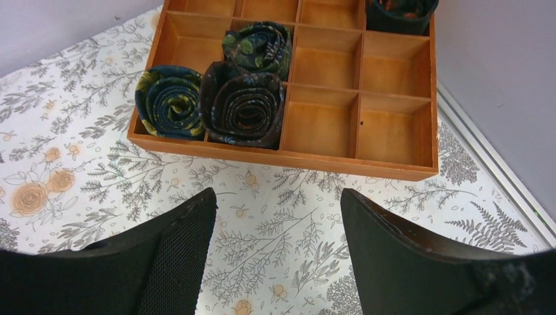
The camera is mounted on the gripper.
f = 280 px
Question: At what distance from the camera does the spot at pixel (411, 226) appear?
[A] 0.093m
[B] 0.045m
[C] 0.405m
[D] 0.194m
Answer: A

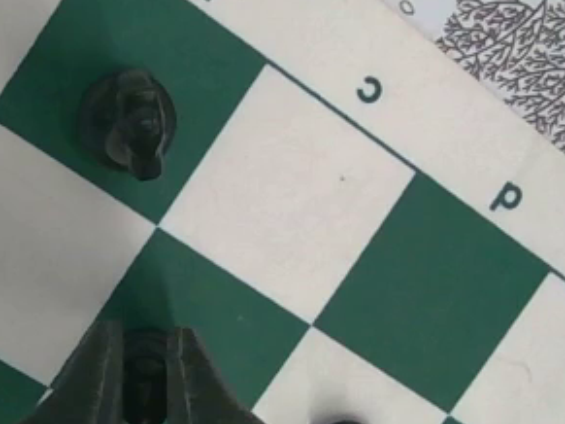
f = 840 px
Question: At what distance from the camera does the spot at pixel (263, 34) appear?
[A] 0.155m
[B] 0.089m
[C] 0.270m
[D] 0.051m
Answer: A

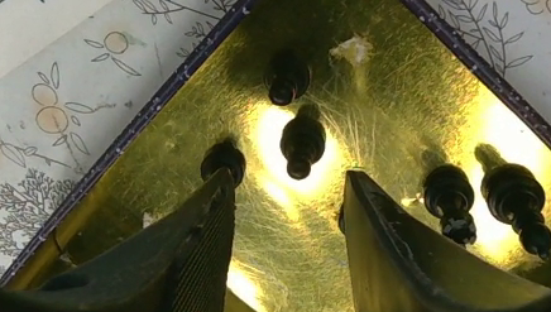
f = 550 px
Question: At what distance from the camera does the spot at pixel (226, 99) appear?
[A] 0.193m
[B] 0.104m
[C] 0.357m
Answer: A

